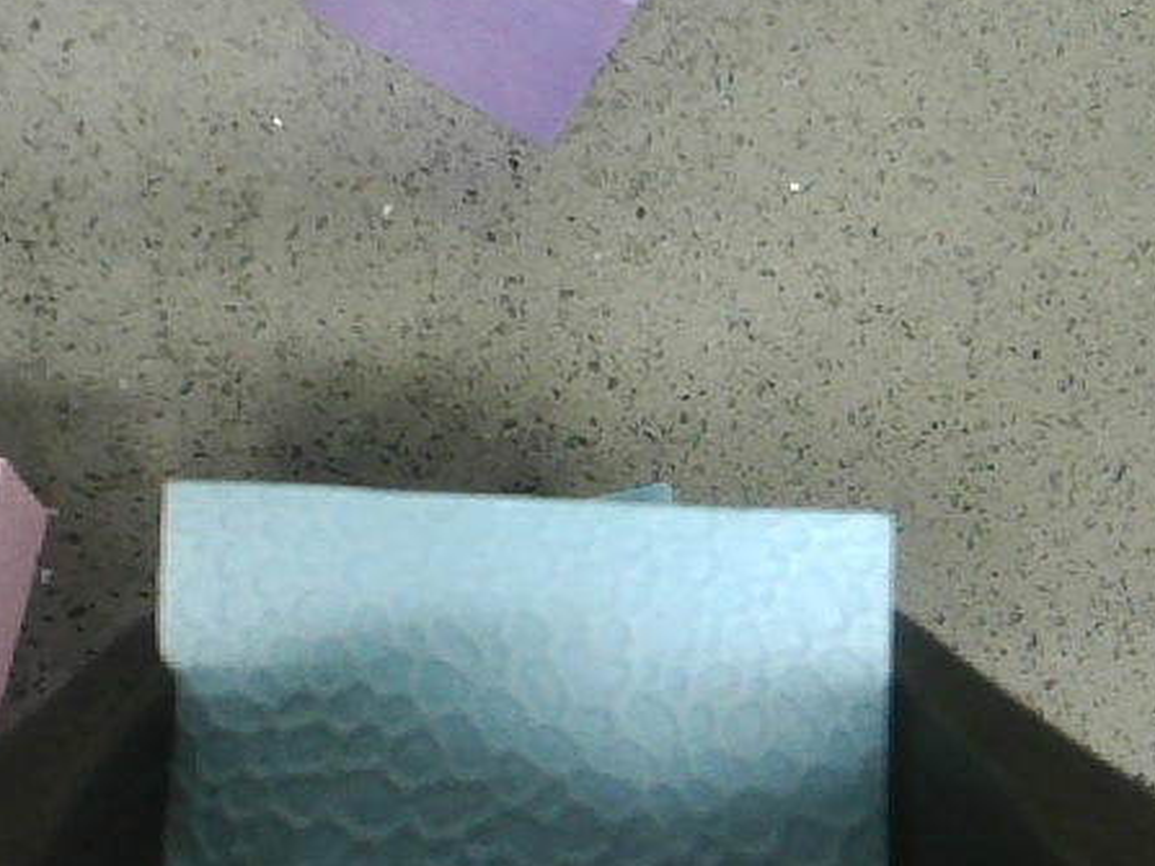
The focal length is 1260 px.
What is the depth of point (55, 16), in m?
0.254
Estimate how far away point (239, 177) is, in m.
0.255
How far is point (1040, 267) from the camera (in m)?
0.295
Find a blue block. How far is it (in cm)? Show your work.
Pixel: (525, 810)
Opposite edges: (174, 782), (884, 796)
Size in pixels = √((884 - 174)² + (796 - 782)²) = 710 px
Real size ≈ 5.7 cm
Depth = focal length · real size / size in pixels = 1260 · 5.7 / 710 = 10.1 cm
